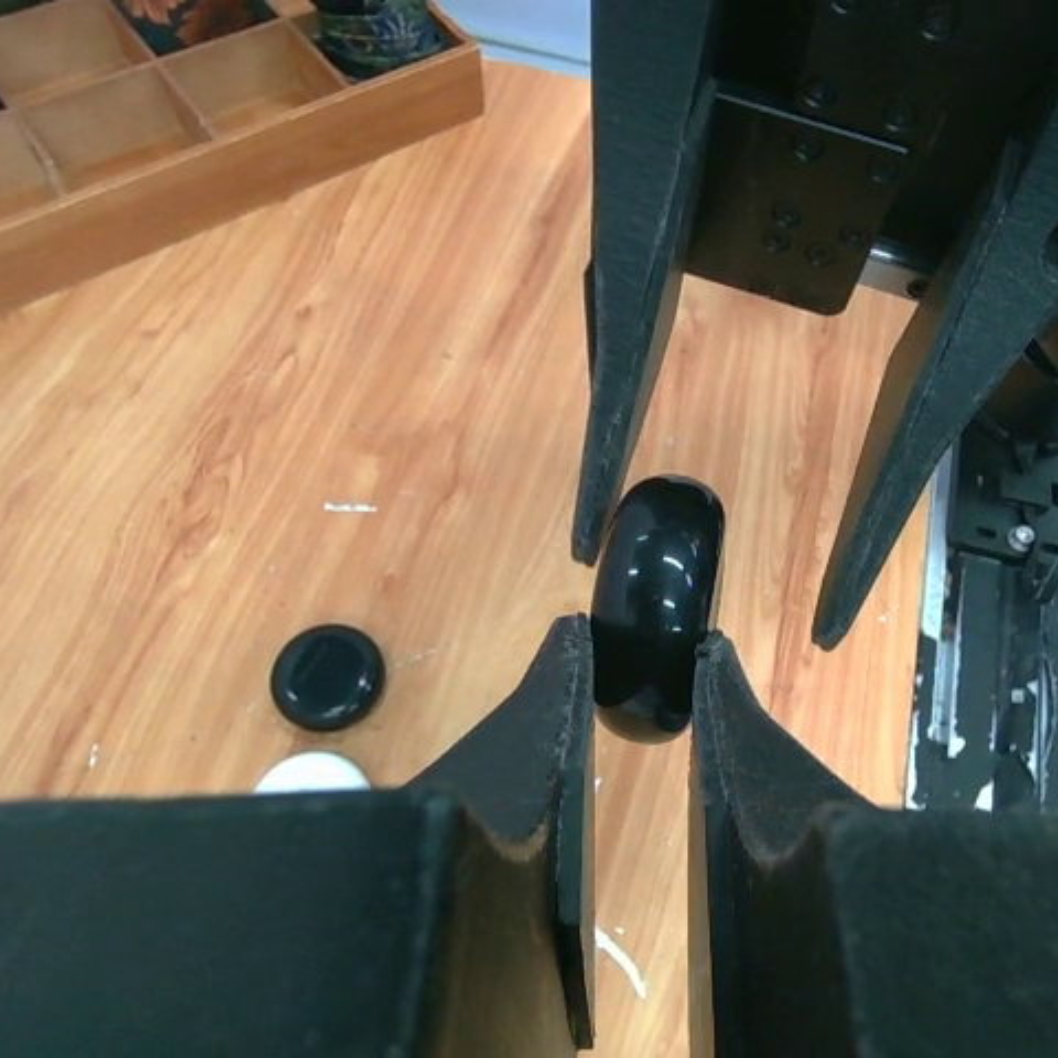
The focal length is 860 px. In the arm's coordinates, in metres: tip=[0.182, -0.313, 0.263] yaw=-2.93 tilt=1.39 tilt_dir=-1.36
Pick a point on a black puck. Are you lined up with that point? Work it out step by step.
Black puck: pixel (329, 673)
Spot straight below the gripper: (644, 643)
Offset right in the image ~ -0.130 m
Offset up in the image ~ 0.073 m, after correcting for the viewing angle (in raw pixels, the point is below the landing spot)
Image right, in the arm's axes = (cos(yaw), sin(yaw)) = (cos(-2.93), sin(-2.93)) = (-0.978, -0.210)
Image up, in the arm's axes = (-sin(yaw), cos(yaw)) = (0.210, -0.978)
Move = offset right * image right + offset up * image up = -0.130 * (-0.978, -0.210) + 0.073 * (0.210, -0.978) = (0.142, -0.044) m
New position = tip + move = (0.182, -0.313) + (0.142, -0.044) = (0.324, -0.357) m
Length of the move = sqrt(0.142**2 + (-0.044)**2) = 0.149 m
Lined up (within 0.02 m)? 0.149 >= 0.02, so no
